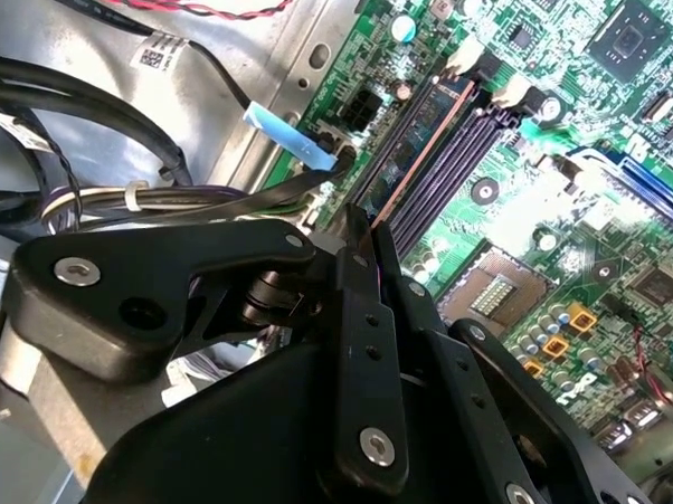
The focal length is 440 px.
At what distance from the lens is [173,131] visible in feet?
0.600

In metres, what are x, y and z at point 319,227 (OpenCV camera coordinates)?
(-0.007, -0.010, 0.188)

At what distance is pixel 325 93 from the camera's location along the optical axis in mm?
165

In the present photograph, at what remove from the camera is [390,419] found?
0.070 metres

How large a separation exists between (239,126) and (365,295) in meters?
0.110

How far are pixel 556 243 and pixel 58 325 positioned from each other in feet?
0.638

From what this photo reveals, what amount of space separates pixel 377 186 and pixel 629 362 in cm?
17.2

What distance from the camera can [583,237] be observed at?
19.8 cm

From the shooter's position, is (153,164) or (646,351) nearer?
(153,164)

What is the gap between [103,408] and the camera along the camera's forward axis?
0.208 feet

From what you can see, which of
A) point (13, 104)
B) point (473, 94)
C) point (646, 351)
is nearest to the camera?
point (13, 104)

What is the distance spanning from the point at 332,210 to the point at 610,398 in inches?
7.76

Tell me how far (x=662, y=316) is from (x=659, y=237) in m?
0.049

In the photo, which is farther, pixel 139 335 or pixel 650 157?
pixel 650 157

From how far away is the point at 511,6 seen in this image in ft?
0.501

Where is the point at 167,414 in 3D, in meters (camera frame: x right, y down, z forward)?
(-0.024, 0.023, 0.062)

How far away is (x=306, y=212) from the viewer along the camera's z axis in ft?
0.532

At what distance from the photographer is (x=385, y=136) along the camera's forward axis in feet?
0.565

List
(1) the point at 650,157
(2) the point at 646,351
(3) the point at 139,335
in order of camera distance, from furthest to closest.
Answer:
1. (2) the point at 646,351
2. (1) the point at 650,157
3. (3) the point at 139,335

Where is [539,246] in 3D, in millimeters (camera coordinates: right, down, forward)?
(92, -2, 198)

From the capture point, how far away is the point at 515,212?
0.191m

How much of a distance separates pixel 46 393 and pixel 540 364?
0.222m

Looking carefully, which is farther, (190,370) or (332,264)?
(190,370)
